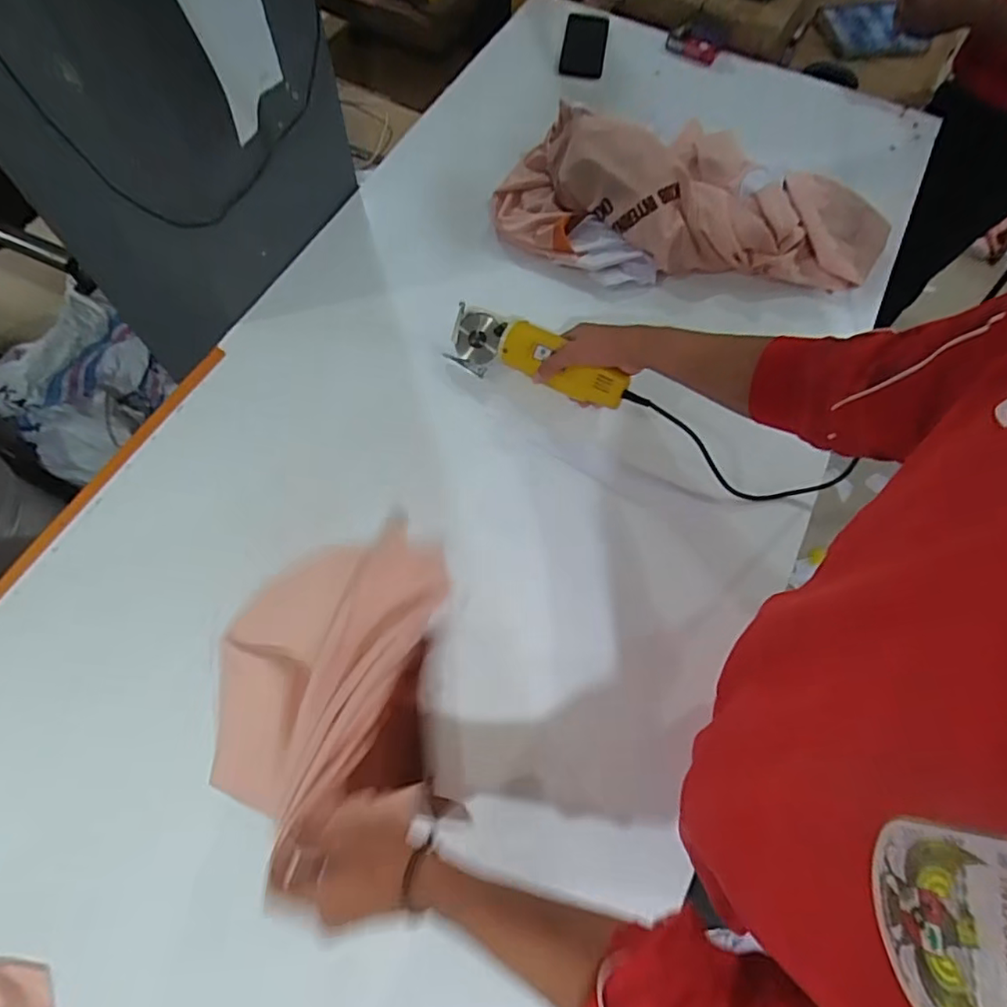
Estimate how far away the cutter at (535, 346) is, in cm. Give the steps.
Opposite edges: (452, 333), (629, 385)
Actual size across the line of sight ≈ 23.7 cm
Apparent size = √((629 − 452)² + (385 − 333)²) = 184 px
Focal length ≈ 590 px
Distance from the camera = focal length × actual size / apparent size = 590 × 23.7 / 184 = 76.0 cm
